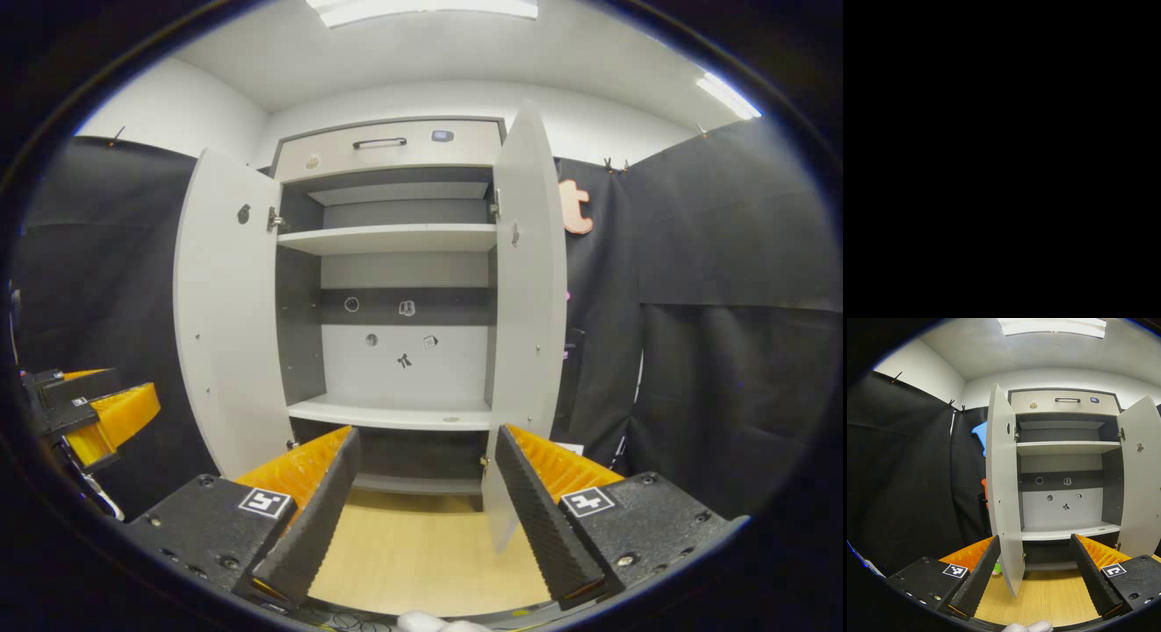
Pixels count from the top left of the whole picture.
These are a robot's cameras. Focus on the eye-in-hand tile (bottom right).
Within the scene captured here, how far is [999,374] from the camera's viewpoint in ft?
4.502

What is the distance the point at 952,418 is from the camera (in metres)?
1.012

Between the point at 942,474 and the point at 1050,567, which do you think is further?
the point at 942,474

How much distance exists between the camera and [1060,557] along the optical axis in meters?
0.554

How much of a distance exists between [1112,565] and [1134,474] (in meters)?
0.463

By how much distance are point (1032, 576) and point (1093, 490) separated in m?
0.639

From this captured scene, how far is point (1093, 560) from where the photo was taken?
0.073 metres

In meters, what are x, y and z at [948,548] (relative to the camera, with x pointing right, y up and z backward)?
(-0.434, -0.569, -0.811)

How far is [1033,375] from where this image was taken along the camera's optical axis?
125.3 cm

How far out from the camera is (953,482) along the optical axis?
0.968 m

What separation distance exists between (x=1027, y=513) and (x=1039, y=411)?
1.897ft

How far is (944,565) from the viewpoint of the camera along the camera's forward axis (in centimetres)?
7.6

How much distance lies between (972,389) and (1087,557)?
6.458 feet

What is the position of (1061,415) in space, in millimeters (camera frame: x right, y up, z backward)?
(215, 275, -472)

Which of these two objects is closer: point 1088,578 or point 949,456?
point 1088,578

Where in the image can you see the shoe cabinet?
(1066, 470)

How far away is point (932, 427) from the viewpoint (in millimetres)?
849

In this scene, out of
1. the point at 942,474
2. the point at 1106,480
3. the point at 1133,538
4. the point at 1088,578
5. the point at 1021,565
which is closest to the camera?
the point at 1088,578
